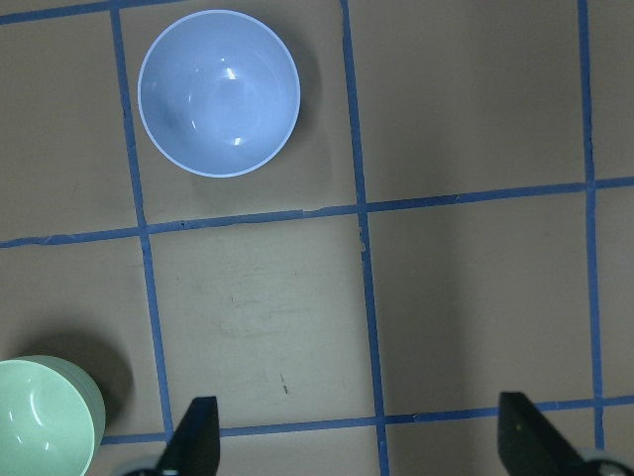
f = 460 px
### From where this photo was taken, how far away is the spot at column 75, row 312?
Estimated at 52.5cm.

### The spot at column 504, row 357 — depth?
Close to 52.0cm.

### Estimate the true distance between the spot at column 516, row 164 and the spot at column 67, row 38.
approx 49.2cm

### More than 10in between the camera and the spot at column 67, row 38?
yep

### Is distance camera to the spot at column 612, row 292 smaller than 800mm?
yep

